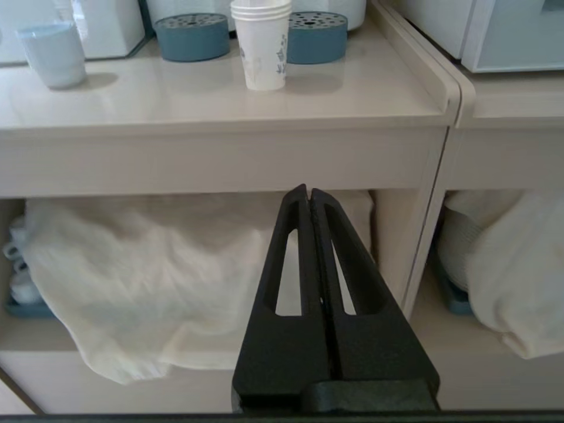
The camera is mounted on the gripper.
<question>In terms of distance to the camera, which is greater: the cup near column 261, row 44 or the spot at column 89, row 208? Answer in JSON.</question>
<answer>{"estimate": "spot at column 89, row 208"}</answer>
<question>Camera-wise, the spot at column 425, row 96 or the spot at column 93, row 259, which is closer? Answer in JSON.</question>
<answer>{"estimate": "spot at column 425, row 96"}</answer>
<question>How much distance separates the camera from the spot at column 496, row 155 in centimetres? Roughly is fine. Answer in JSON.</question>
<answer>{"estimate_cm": 46}</answer>
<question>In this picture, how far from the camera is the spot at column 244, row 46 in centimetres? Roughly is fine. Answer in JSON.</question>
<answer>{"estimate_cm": 46}</answer>
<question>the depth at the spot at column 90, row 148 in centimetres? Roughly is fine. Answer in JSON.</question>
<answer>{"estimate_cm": 46}</answer>
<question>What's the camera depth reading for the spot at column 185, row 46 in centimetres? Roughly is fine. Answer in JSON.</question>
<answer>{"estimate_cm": 60}</answer>
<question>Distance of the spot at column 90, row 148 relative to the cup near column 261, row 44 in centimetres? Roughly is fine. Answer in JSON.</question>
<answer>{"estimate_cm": 24}</answer>
